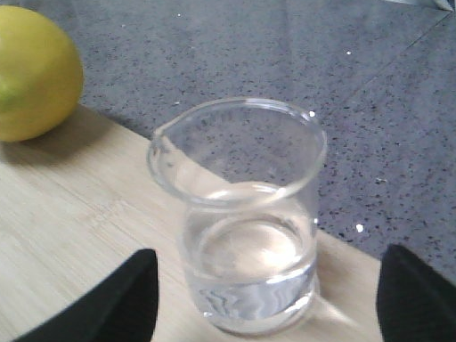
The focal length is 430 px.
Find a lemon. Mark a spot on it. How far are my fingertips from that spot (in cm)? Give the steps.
Where the fingertips would meet: pixel (277, 277), depth ≈ 11.7 cm
Lemon: pixel (35, 72), depth ≈ 19.6 cm
Ahead = object depth − fingertip depth = 19.6 − 11.7 = 7.9 cm
Right of the fingertips ≈ -10.8 cm
Down from the fingertips ≈ -7.0 cm
Distance = √(ahead² + right² + down²) = √(7.9² + (-10.8)² + (-7.0)²) = 15.1 cm
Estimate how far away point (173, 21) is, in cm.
42.9
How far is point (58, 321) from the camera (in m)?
0.079
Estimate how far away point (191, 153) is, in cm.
13.7
